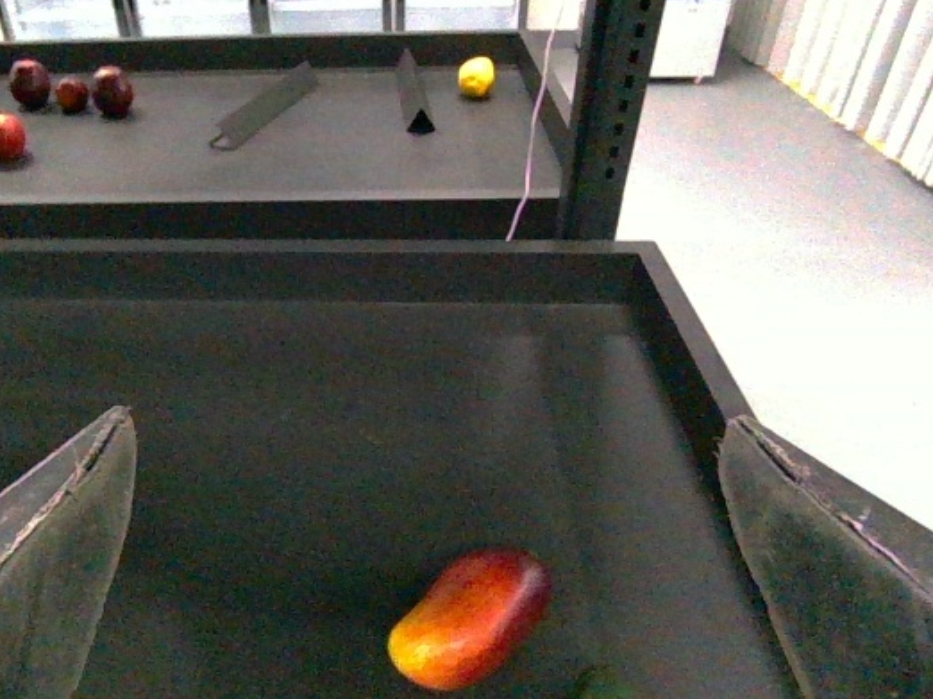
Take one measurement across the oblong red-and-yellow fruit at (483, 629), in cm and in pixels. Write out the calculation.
Real size ≈ 6.5 cm
Endpoints: (433, 584), (512, 654)
Size in pixels = √((512 - 433)² + (654 - 584)²) = 106 px
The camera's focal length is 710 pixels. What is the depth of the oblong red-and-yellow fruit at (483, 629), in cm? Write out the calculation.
Depth = focal length × real size / size in pixels = 710 × 6.5 / 106 = 43.5 cm
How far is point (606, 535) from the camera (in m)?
0.560
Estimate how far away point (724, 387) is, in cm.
62.5
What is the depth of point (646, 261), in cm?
78.8
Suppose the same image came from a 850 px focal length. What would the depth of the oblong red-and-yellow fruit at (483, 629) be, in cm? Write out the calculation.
Depth = focal length × real size / size in pixels = 850 × 6.5 / 106 = 52.1 cm
